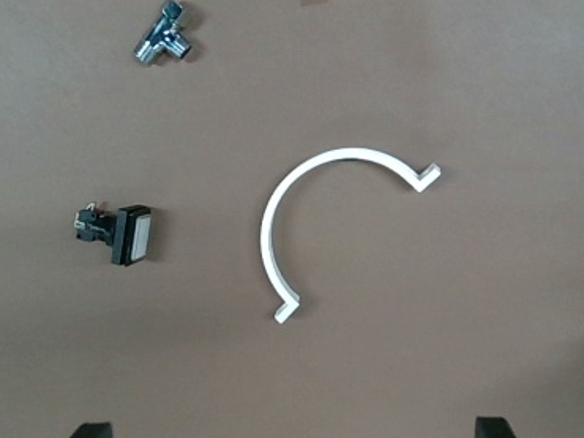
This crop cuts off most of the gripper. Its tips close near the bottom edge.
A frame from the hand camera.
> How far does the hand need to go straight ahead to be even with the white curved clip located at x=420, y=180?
That'd be 14.8in.
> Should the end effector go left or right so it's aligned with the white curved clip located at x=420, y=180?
right
